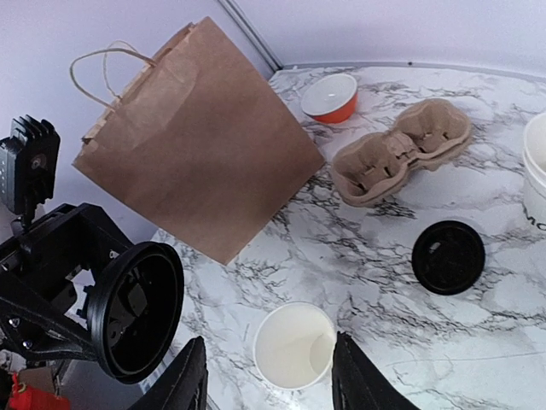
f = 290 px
Distance of the black lid at (136, 309) from the lens? Roughly is fine.

About 16 centimeters.

Given the small bowl at (331, 96) and the two-pocket pulp carrier at (401, 149), return the one closer to the camera.

The two-pocket pulp carrier is nearer.

Give me the depth of the brown paper bag at (200, 141). Roughly is fine.

38 centimeters, roughly.

Estimate how far from the lens pixel (326, 57) is. Roughly is fine.

Somewhere near 70 centimeters.

depth check: pixel (300, 200) vs pixel (133, 198), which is farther

Pixel (300, 200) is more distant.

